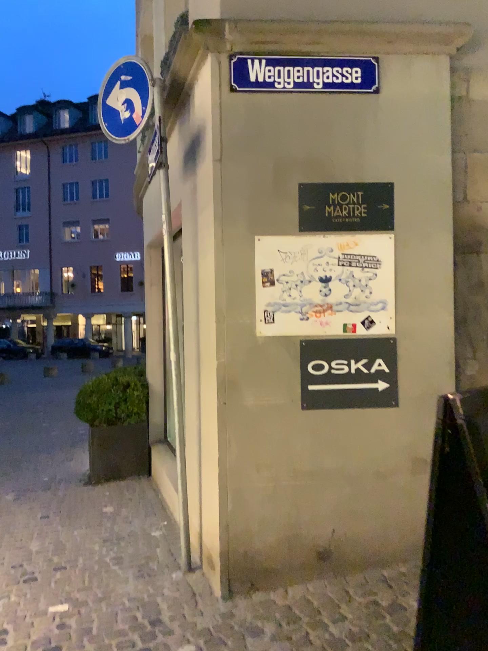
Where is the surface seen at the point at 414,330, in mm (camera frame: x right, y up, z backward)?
(983, -70, -3092)

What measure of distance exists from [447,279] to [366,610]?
1819mm

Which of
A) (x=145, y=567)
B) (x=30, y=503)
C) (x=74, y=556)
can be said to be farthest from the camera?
(x=30, y=503)

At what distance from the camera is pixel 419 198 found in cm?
310

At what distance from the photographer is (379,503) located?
10.1 feet

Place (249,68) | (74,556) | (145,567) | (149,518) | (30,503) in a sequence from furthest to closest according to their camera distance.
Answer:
(30,503) > (149,518) > (74,556) > (145,567) > (249,68)

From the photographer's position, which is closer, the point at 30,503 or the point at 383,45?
the point at 383,45

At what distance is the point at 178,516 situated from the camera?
140 inches

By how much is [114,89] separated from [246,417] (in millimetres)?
2294

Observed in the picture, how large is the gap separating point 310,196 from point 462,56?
1304 mm

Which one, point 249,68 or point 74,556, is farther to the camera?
point 74,556

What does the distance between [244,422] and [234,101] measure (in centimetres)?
180

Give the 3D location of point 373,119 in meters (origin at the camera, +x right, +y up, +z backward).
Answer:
(0.75, 1.14, -3.08)

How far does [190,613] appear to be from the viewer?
279 centimetres

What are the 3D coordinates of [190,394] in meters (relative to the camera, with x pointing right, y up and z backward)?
(-0.31, -0.45, -3.23)

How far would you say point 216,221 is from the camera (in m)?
3.02

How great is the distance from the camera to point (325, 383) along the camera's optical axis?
3.05 metres

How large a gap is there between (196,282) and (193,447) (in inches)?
39.1

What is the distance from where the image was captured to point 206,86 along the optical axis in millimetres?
3053

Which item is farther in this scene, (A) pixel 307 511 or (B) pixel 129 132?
(B) pixel 129 132

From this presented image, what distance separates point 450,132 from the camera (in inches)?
126

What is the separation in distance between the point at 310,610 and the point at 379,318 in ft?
5.16

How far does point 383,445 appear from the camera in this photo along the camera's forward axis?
10.1ft
